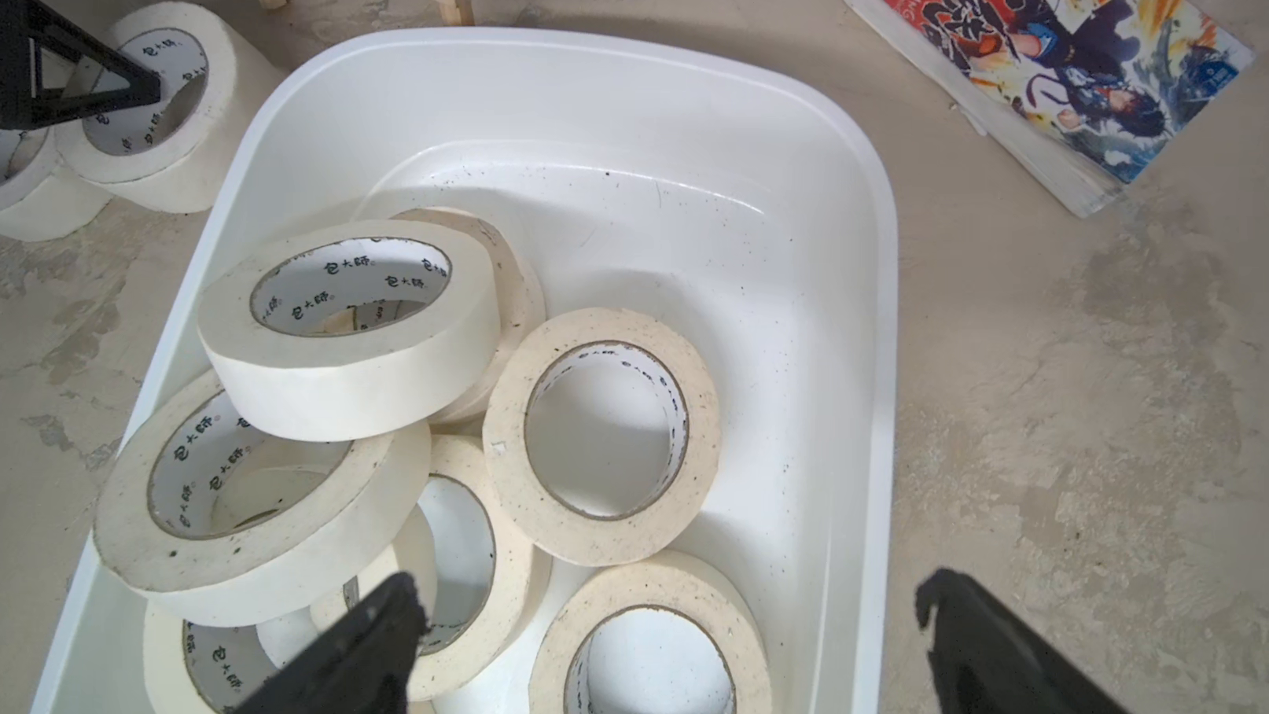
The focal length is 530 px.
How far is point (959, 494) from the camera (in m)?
0.299
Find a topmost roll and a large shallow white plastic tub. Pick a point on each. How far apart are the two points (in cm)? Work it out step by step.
Topmost roll: at (153, 152), depth: about 31.7 cm
Large shallow white plastic tub: at (688, 191), depth: about 34.5 cm
Gap across the image: about 32.2 cm
Depth gap = 34.5 - 31.7 = 2.8 cm
Total distance = sqrt(gap across the image^2 + depth gap^2) = sqrt(32.2^2 + 2.8^2) = 32.3 cm
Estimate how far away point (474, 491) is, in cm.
27.7
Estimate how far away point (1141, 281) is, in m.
0.318
